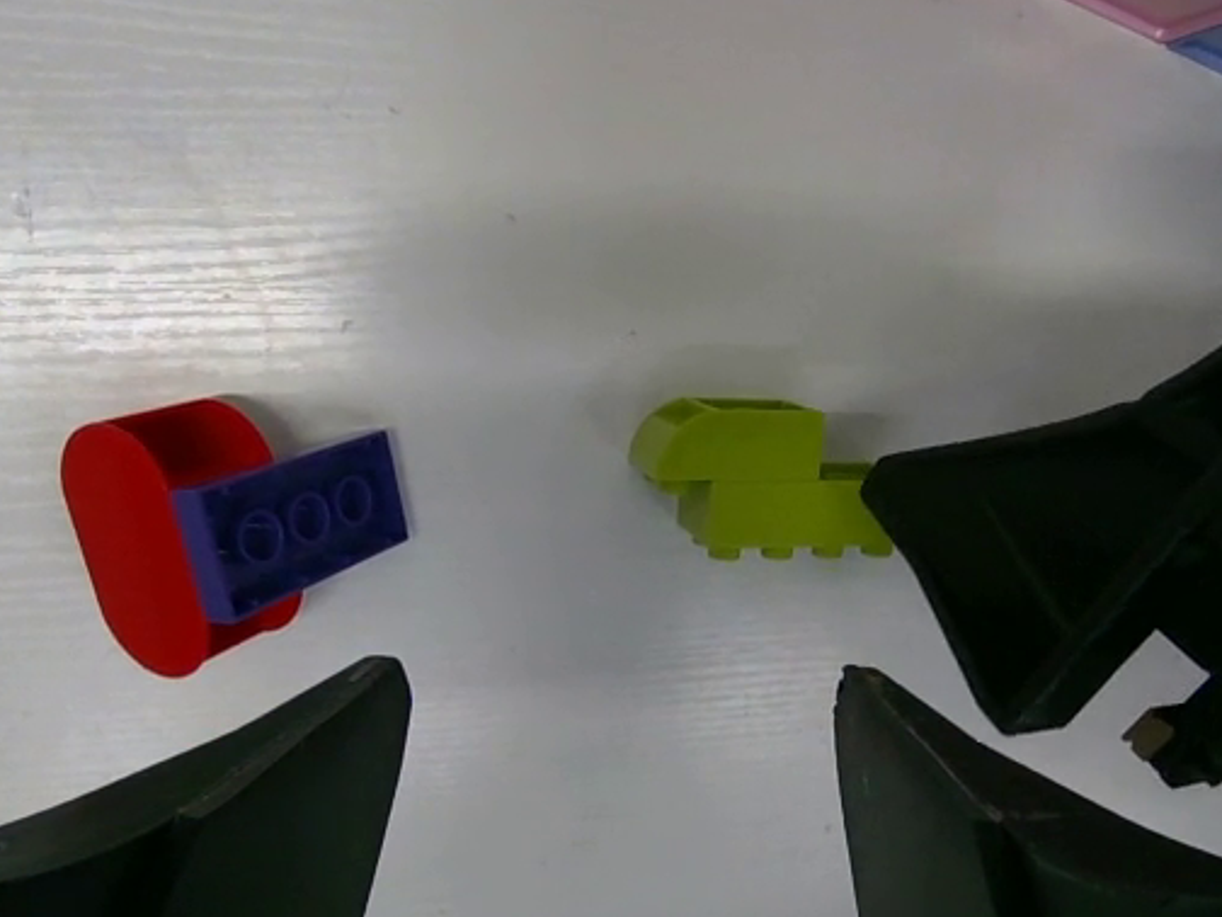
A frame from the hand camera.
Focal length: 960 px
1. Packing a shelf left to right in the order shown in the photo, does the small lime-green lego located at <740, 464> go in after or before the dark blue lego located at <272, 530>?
after
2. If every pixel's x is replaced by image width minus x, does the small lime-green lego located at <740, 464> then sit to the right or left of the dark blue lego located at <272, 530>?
left
